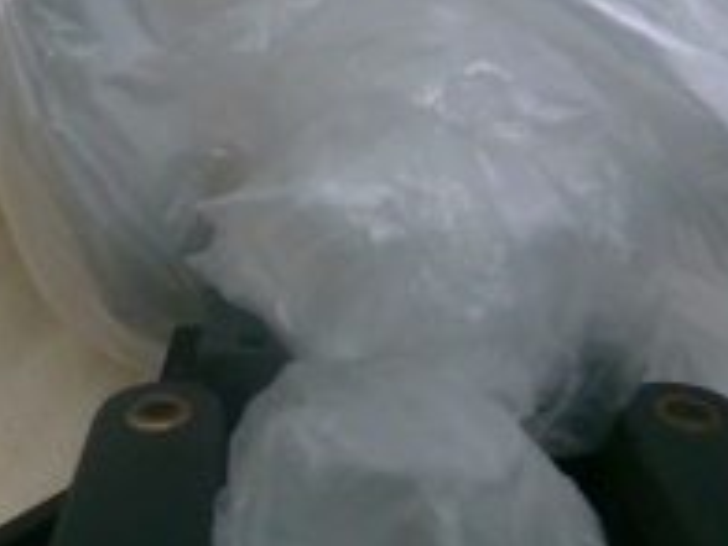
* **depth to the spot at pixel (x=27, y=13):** 4 inches
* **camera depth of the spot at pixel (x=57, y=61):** 4 inches
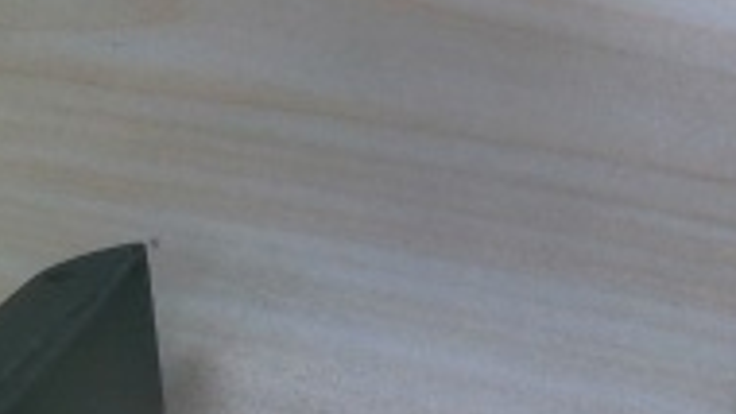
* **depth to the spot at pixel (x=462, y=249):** 5 inches
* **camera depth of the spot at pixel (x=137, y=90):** 5 inches
